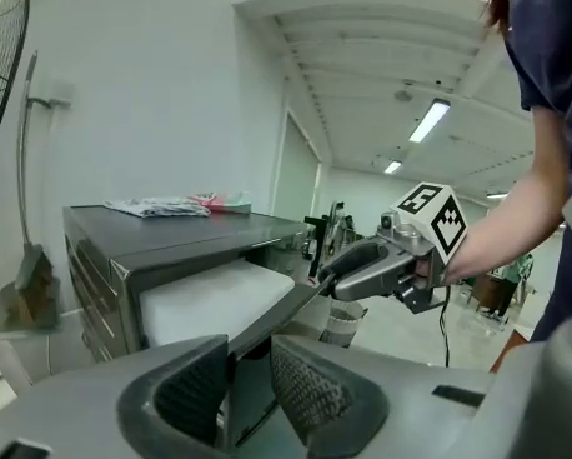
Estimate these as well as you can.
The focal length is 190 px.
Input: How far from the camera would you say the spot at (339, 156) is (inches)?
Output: ~236.8in
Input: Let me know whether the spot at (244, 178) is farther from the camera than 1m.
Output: Yes
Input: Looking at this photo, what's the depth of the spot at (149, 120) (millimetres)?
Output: ~726mm
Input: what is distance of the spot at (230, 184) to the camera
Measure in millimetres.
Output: ~1537mm
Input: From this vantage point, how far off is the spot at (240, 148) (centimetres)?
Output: ~157.7cm
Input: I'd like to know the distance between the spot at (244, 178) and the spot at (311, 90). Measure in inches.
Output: ~88.8in
